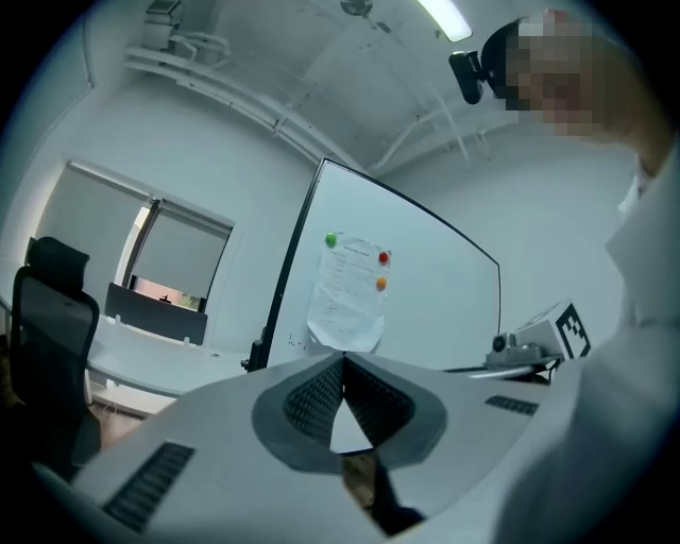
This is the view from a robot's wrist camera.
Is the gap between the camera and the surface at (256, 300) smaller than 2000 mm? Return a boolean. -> True
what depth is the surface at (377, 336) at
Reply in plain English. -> Around 391 mm.
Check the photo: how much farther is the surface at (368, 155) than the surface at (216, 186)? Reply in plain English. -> 986 mm more distance.
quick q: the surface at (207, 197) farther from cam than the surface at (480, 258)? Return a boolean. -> True
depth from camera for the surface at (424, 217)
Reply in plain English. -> Somewhere near 563 mm.
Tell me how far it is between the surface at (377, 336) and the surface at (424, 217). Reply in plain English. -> Around 476 mm, point to point.
